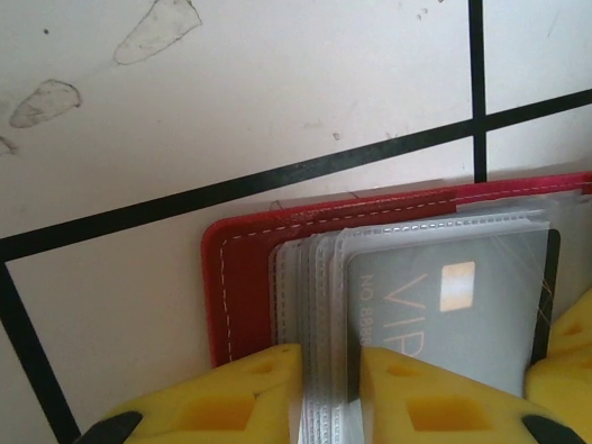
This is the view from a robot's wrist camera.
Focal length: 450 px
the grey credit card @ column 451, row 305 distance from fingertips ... 30 mm
